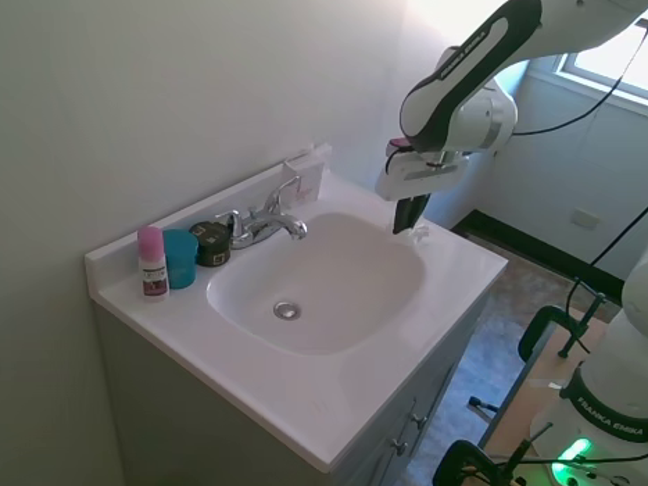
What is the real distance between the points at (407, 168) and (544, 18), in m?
0.330
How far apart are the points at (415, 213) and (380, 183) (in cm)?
13.3
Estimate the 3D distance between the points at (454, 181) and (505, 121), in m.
0.232
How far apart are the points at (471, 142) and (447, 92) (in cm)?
10.1
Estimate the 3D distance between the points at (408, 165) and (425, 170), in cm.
5.4
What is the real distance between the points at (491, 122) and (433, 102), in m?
0.104
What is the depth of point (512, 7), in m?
0.650
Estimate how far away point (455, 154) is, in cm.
94.6
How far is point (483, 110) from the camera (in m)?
0.792
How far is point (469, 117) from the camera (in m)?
0.785
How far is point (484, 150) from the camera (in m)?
0.848
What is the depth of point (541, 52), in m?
0.663
